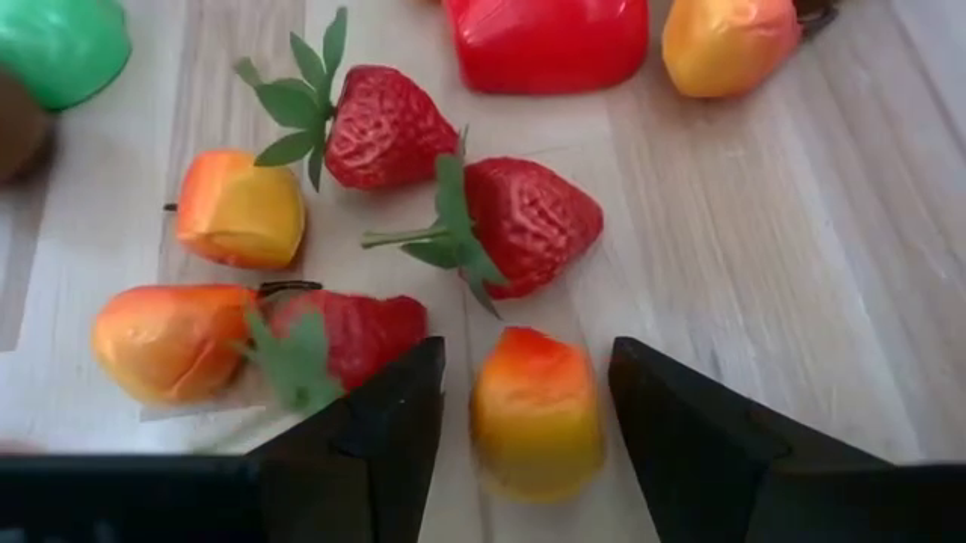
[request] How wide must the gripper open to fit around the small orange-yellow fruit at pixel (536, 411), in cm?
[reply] About 2.4 centimetres.
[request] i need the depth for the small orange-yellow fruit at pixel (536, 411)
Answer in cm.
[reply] About 8.7 centimetres.
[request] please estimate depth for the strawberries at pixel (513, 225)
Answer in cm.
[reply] The strawberries at pixel (513, 225) sits about 9.7 centimetres away.
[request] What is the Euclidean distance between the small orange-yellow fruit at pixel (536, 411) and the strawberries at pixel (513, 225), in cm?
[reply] They're about 3.6 centimetres apart.
